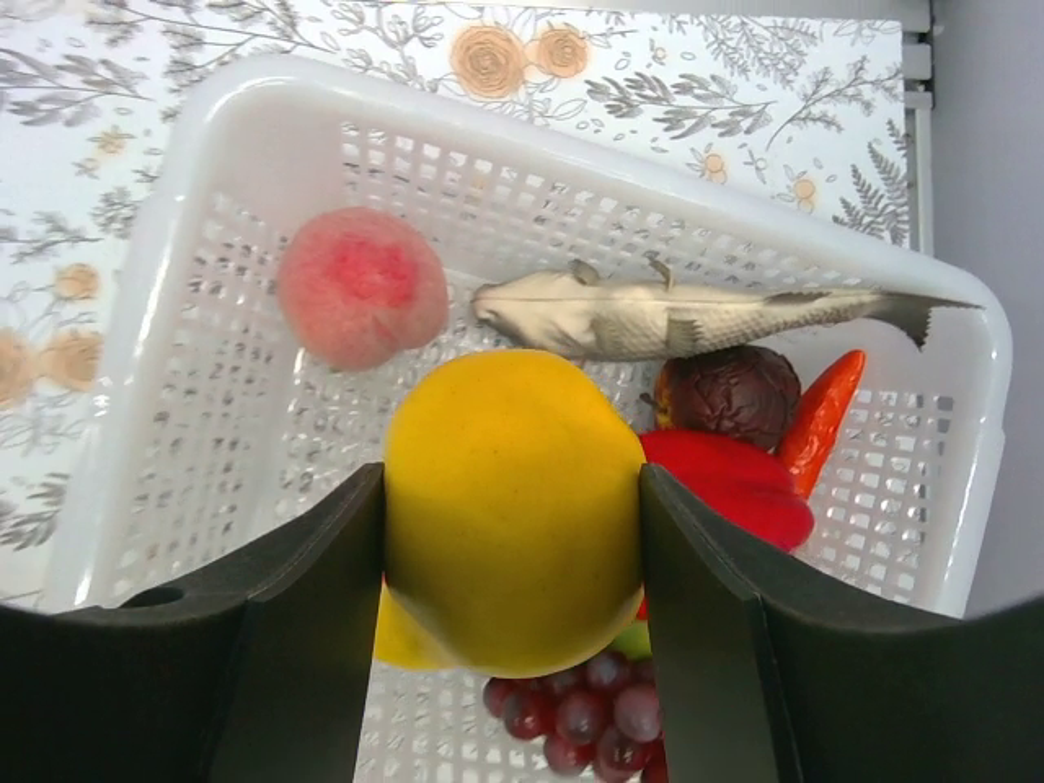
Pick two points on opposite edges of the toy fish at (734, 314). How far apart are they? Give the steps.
Actual size ≈ 20.9 cm
Edge pixels: (472, 309), (928, 318)
Apparent size = √((928 − 472)² + (318 − 309)²) = 456 px
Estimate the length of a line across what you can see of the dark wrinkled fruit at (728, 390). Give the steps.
Actual size ≈ 6.6 cm
Edge pixels: (660, 375), (796, 406)
Apparent size = √((796 − 660)² + (406 − 375)²) = 139 px
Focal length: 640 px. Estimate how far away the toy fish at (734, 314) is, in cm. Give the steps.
Distance from the camera = focal length × actual size ÷ apparent size = 640 × 20.9 ÷ 456 = 29.3 cm
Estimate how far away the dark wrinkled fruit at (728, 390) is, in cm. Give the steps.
Distance from the camera = focal length × actual size ÷ apparent size = 640 × 6.6 ÷ 139 = 30.4 cm
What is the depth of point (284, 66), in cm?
22.2
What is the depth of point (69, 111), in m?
0.305
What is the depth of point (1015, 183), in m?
0.368
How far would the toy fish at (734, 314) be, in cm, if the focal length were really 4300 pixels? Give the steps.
Distance from the camera = focal length × actual size ÷ apparent size = 4300 × 20.9 ÷ 456 = 197.1 cm
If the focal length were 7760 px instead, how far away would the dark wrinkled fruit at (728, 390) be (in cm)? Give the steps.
Distance from the camera = focal length × actual size ÷ apparent size = 7760 × 6.6 ÷ 139 = 368.5 cm
